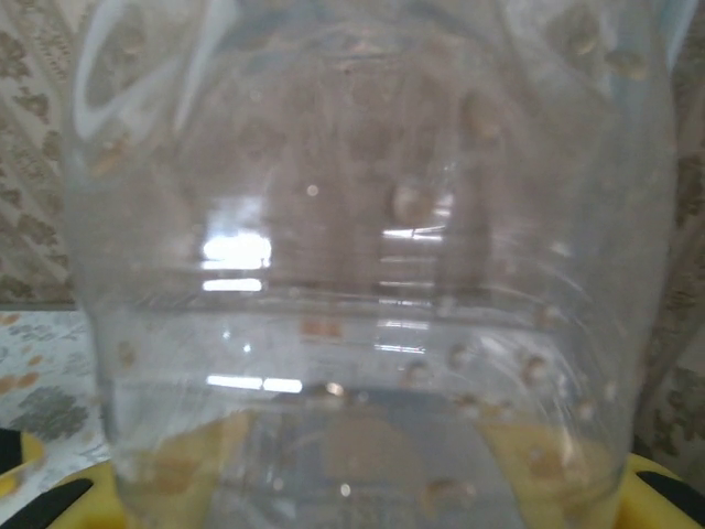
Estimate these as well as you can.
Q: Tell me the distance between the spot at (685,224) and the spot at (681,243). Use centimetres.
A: 2 centimetres
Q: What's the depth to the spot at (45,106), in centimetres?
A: 55 centimetres
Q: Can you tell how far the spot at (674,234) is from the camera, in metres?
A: 0.40 metres
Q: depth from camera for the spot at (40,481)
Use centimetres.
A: 56 centimetres
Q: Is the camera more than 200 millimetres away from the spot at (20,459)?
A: yes
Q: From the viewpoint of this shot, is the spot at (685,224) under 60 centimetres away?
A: yes
